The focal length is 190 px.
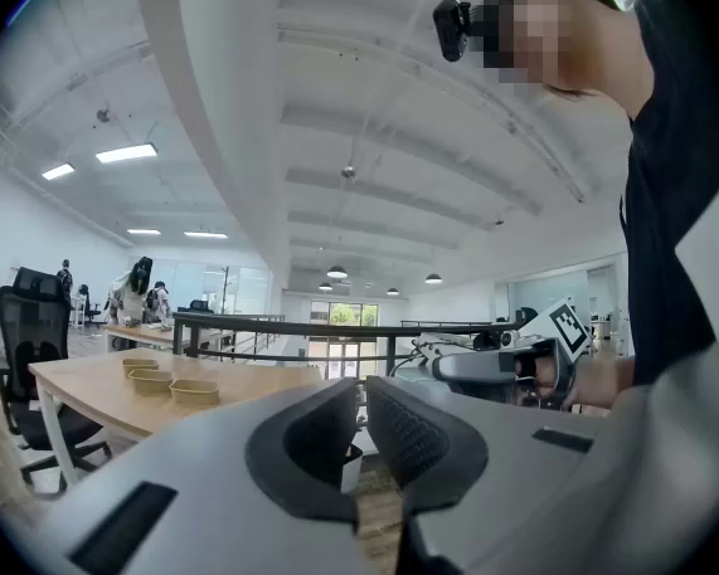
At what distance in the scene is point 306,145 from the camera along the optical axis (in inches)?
106.93

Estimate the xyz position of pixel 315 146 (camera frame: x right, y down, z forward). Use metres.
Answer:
(-0.756, -2.415, 2.759)

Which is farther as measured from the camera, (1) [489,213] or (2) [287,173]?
(1) [489,213]

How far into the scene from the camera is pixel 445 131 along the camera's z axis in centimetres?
225.0

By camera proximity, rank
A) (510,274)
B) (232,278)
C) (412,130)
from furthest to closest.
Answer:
1. (232,278)
2. (510,274)
3. (412,130)

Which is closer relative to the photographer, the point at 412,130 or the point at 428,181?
the point at 412,130

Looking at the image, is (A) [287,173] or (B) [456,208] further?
(B) [456,208]

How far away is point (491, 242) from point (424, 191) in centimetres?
275.9

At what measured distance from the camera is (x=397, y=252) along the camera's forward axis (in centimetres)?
634.4

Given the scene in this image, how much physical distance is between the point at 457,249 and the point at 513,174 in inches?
126.11

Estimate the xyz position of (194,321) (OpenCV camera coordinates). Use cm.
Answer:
(-110.4, 23.4, 103.4)

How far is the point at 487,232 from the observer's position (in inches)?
189.37

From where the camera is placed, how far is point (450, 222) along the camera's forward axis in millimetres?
4768

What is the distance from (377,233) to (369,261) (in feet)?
6.083

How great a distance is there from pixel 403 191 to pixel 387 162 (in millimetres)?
966

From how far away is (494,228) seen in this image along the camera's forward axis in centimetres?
474.8

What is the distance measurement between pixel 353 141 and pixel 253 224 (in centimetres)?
204.7

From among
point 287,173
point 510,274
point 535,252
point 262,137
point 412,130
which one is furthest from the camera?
point 510,274

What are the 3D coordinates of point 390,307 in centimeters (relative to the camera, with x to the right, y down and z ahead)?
(120.6, 78.0, 722.6)

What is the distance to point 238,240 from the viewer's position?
511.7cm

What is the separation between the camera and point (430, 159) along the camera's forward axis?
104.05 inches

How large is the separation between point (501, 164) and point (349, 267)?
17.789 ft

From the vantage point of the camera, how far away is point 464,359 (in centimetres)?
16.5
